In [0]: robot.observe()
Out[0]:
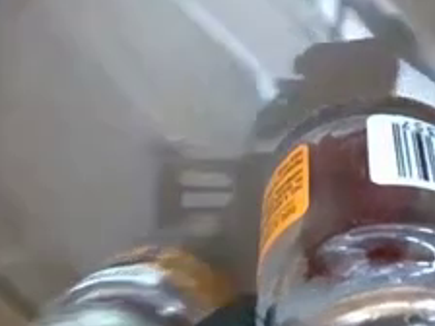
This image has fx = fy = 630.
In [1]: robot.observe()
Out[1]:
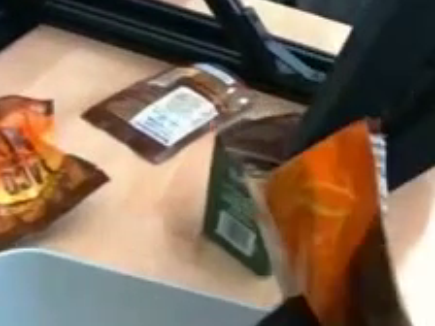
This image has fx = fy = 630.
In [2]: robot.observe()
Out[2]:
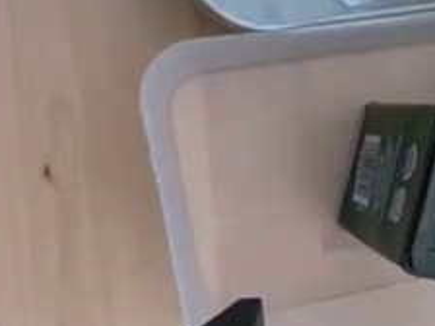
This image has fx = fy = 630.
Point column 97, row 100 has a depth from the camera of 0.268 metres.
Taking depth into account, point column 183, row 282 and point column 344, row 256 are 0.074 metres apart.
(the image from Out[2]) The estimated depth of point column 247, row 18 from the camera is 0.265 metres.
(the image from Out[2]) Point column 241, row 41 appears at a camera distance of 0.270 metres.
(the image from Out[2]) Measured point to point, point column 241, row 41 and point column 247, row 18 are 0.010 metres apart.
